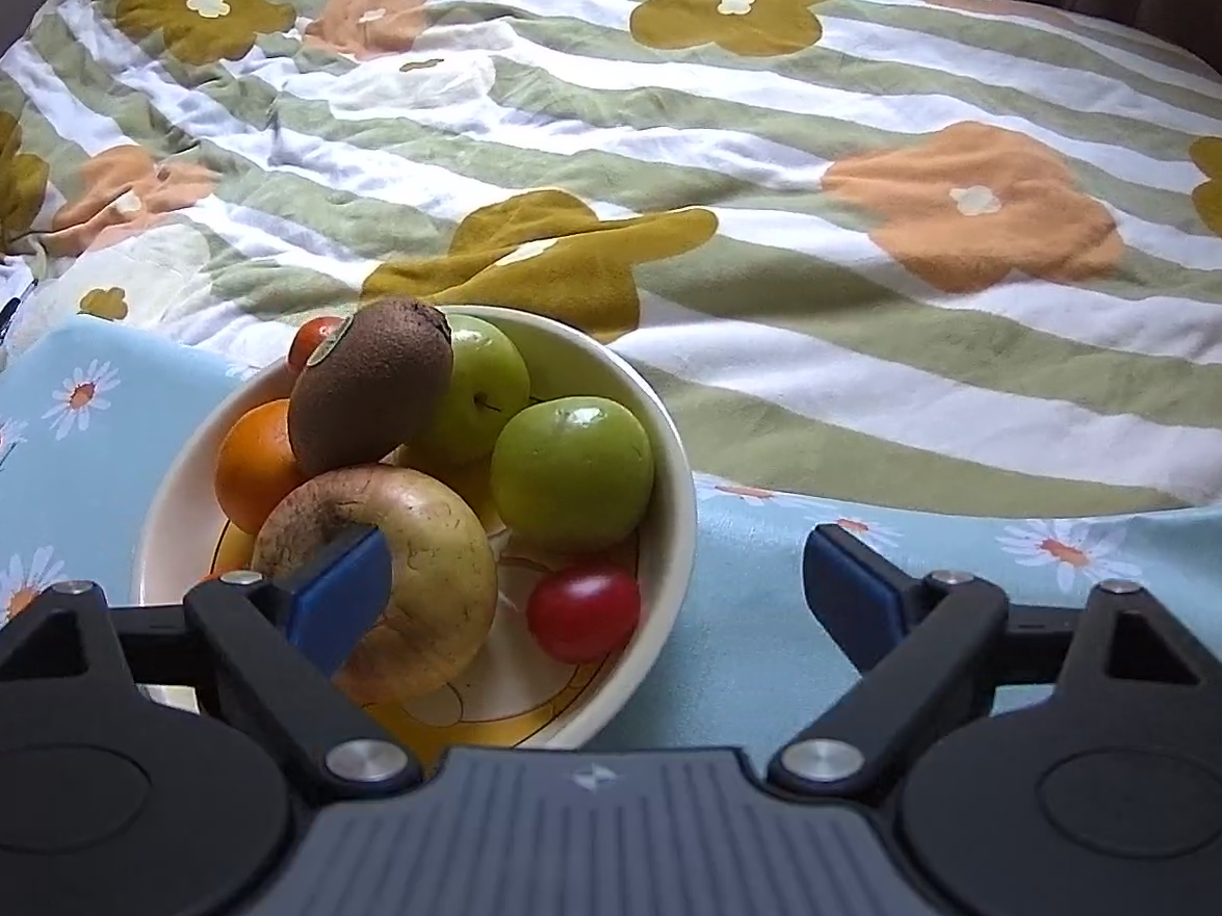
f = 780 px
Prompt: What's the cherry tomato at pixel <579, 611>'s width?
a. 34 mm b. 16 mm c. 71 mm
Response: a.

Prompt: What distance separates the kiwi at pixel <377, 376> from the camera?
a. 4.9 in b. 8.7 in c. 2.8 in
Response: b.

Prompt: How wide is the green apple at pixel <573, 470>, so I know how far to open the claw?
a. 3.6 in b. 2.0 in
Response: b.

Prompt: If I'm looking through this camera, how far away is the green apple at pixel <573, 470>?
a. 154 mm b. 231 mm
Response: b.

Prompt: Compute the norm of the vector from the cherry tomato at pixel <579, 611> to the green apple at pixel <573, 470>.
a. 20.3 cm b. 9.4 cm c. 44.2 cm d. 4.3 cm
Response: d.

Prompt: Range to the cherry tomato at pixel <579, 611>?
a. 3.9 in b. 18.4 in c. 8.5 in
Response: c.

